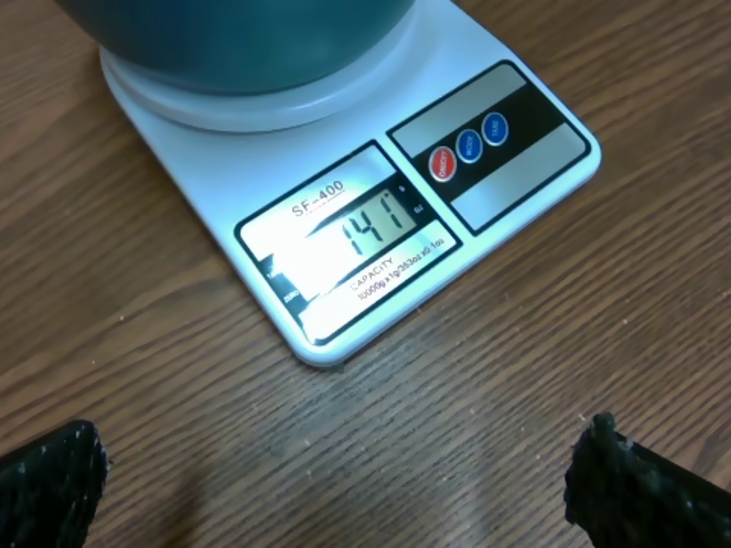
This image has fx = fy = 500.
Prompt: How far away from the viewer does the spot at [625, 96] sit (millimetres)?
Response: 236

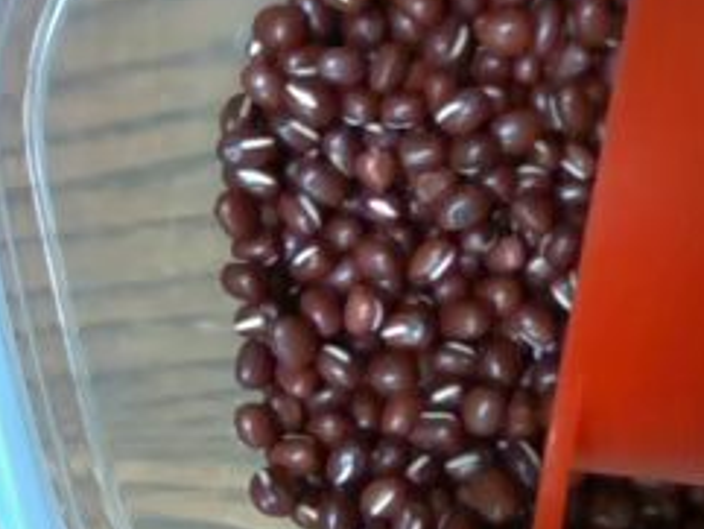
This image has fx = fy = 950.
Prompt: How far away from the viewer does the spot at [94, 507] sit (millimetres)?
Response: 200

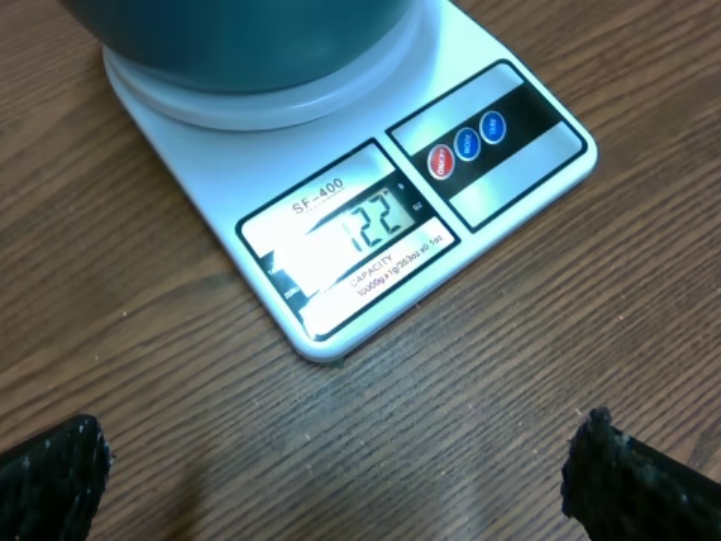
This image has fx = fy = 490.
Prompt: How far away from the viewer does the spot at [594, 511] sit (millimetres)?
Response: 89

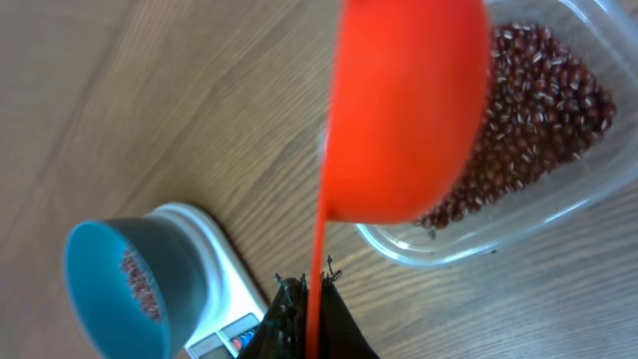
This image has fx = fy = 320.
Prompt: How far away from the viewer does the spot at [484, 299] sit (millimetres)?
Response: 249

